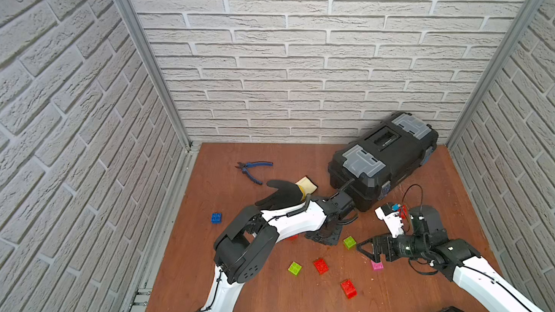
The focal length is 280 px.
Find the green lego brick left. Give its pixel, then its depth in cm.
(294, 268), 86.9 cm
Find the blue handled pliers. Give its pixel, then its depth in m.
(244, 167), 1.125 m
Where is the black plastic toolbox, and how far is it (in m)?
(360, 173), 0.905 m
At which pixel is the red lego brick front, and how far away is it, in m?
(350, 290), 0.832 m
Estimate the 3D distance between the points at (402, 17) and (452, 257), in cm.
71.7
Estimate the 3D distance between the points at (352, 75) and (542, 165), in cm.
64.6
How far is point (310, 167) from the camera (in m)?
1.152
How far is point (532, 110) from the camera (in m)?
0.816
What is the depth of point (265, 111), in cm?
114.4
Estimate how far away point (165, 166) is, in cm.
109.9
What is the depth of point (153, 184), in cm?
100.7
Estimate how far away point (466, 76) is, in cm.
102.4
